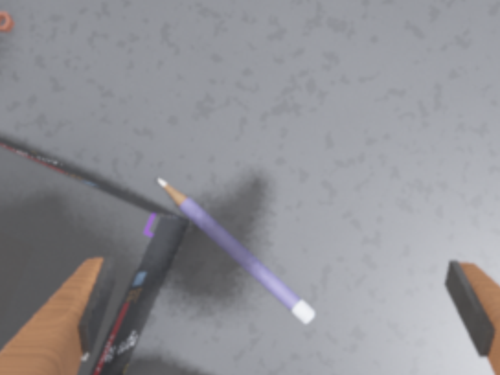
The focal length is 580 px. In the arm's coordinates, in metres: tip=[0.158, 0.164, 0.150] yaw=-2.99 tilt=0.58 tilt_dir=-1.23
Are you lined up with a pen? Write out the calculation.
Pen: at (241, 254)
Where the gripper would land: (296, 255)
Gap right in the picture ≈ -0.027 m
Gap up in the picture ≈ 0.001 m
Picture right, in the arm's axes = (cos(yaw), sin(yaw)) = (cos(-2.99), sin(-2.99)) = (-0.989, -0.151)
Picture up, in the arm's axes = (-sin(yaw), cos(yaw)) = (0.151, -0.989)
Move = gap right · picture right + gap up · picture up = -0.027 · (-0.989, -0.151) + 0.001 · (0.151, -0.989) = (0.027, 0.003) m
New position = tip + move = (0.158, 0.164) + (0.027, 0.003) = (0.185, 0.167) m
Length of the move = √(0.027² + 0.003²) = 0.027 m
Lined up (within 0.02 m)? 0.027 ≥ 0.02, so no
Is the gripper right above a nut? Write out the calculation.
Nut: at (6, 26)
Where the gripper would land: (296, 255)
Gap right in the picture ≈ -0.159 m
Gap up in the picture ≈ 0.123 m
Picture right, in the arm's axes = (cos(yaw), sin(yaw)) = (cos(-2.99), sin(-2.99)) = (-0.989, -0.151)
Picture up, in the arm's axes = (-sin(yaw), cos(yaw)) = (0.151, -0.989)
Move = gap right · picture right + gap up · picture up = -0.159 · (-0.989, -0.151) + 0.123 · (0.151, -0.989) = (0.176, -0.098) m
New position = tip + move = (0.158, 0.164) + (0.176, -0.098) = (0.334, 0.066) m
Length of the move = √(0.176² + (-0.098)²) = 0.201 m
Lined up (within 0.02 m)? 0.201 ≥ 0.02, so no
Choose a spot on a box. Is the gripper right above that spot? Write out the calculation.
Box: at (11, 254)
Where the gripper would land: (296, 255)
Gap right in the picture ≈ -0.120 m
Gap up in the picture ≈ 0.001 m
Picture right, in the arm's axes = (cos(yaw), sin(yaw)) = (cos(-2.99), sin(-2.99)) = (-0.989, -0.151)
Picture up, in the arm's axes = (-sin(yaw), cos(yaw)) = (0.151, -0.989)
Move = gap right · picture right + gap up · picture up = -0.120 · (-0.989, -0.151) + 0.001 · (0.151, -0.989) = (0.119, 0.017) m
New position = tip + move = (0.158, 0.164) + (0.119, 0.017) = (0.277, 0.181) m
Length of the move = √(0.119² + 0.017²) = 0.120 m
Lined up (within 0.02 m)? 0.120 ≥ 0.02, so no
